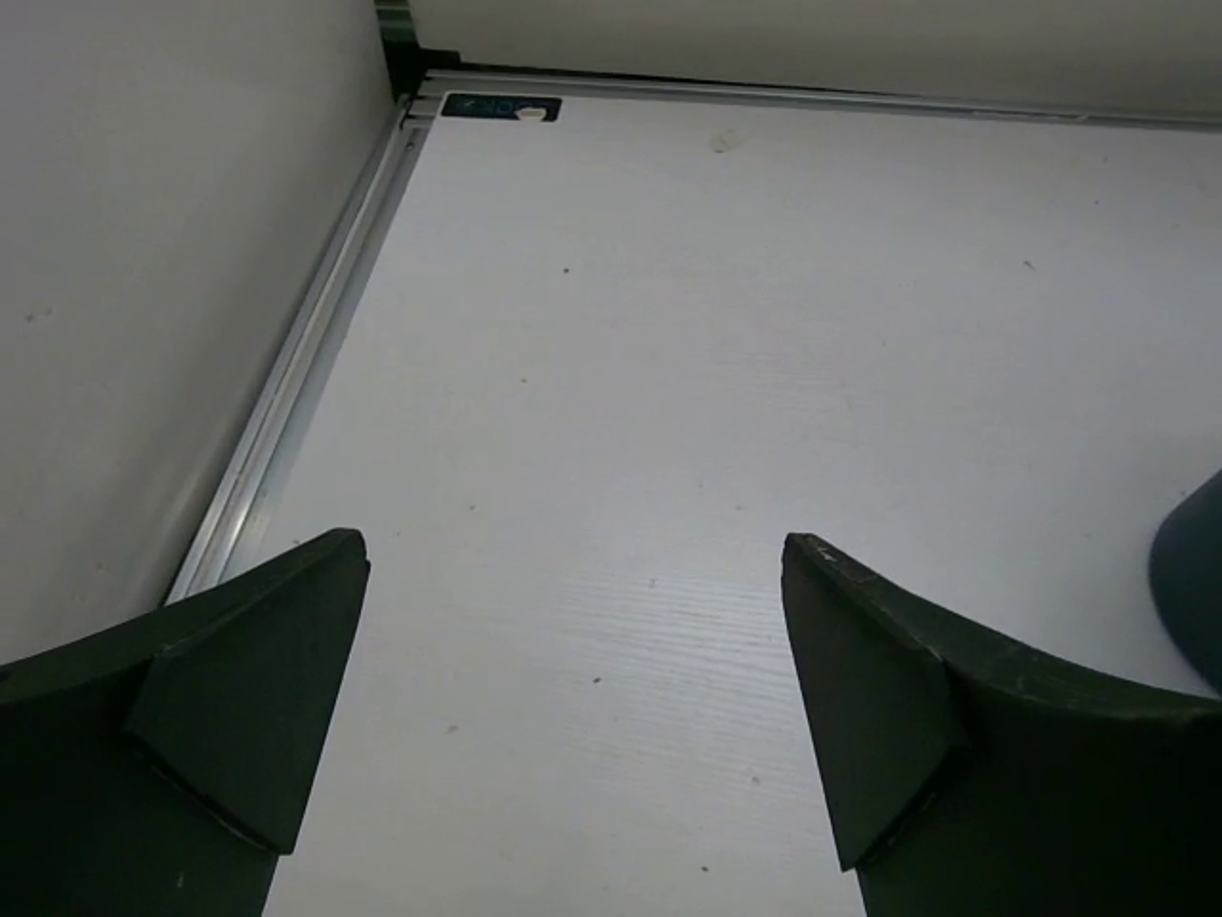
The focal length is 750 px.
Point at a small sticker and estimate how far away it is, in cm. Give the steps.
Pixel: (461, 104)
Edge pixels: (444, 105), (558, 110)
Size in the image = √((558 - 444)² + (110 - 105)²) = 114 px
Real size ≈ 10.8 cm
Depth = focal length · real size / size in the image = 750 · 10.8 / 114 = 71.1 cm
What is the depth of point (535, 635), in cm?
44.6
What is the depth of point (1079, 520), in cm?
46.1
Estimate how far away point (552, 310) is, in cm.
56.6
